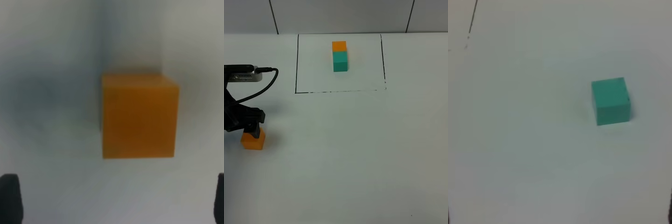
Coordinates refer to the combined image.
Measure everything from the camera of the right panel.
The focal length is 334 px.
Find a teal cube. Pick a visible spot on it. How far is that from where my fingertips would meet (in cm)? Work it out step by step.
Where the fingertips would meet: pixel (551, 191), depth ≈ 12.0 cm
Teal cube: pixel (611, 101), depth ≈ 39.5 cm
Ahead = object depth - fingertip depth = 39.5 - 12.0 = 27.5 cm
Right of the fingertips ≈ 7.6 cm
Down from the fingertips ≈ -3.8 cm
Distance = sqrt(ahead^2 + right^2 + down^2) = sqrt(27.5^2 + 7.6^2 + (-3.8)^2) = 28.8 cm
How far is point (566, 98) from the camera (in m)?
0.454
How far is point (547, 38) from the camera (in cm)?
53.5
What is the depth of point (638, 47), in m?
0.498
